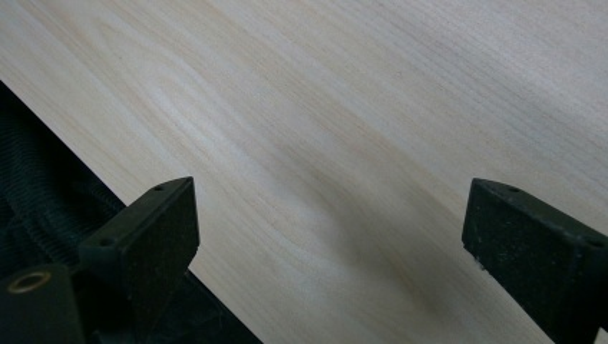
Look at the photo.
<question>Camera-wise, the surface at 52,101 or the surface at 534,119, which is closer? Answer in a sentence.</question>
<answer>It's the surface at 534,119.</answer>
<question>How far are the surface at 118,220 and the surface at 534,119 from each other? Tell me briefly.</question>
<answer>Somewhere around 13.7 cm.</answer>
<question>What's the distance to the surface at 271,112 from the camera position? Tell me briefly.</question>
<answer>Depth: 14.0 cm.</answer>
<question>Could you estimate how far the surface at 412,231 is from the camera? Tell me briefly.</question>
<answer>Around 12.8 cm.</answer>
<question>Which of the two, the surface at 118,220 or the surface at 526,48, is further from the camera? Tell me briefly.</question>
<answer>The surface at 526,48, I'd say.</answer>
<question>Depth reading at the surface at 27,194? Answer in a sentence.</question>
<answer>The depth is 17.9 cm.</answer>
